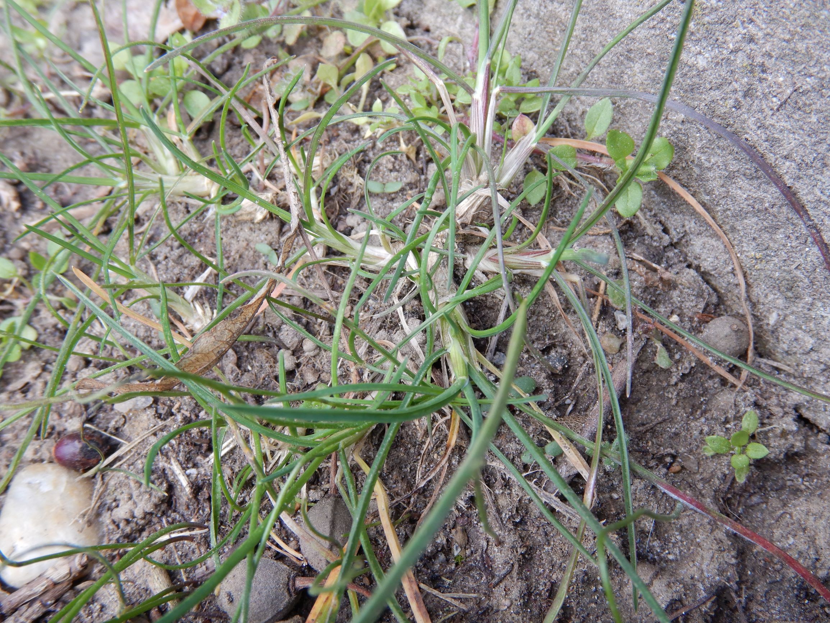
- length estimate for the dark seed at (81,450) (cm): 1
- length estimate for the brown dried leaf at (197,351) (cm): 4
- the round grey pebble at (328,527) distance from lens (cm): 9
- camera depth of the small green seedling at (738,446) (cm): 9
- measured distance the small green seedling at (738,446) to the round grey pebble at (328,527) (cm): 7
